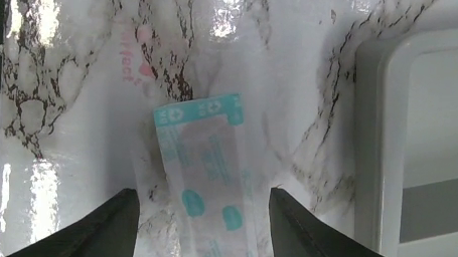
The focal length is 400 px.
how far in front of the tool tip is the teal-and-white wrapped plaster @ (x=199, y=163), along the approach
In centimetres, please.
1.0

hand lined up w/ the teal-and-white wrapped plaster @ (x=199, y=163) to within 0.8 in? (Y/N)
Y

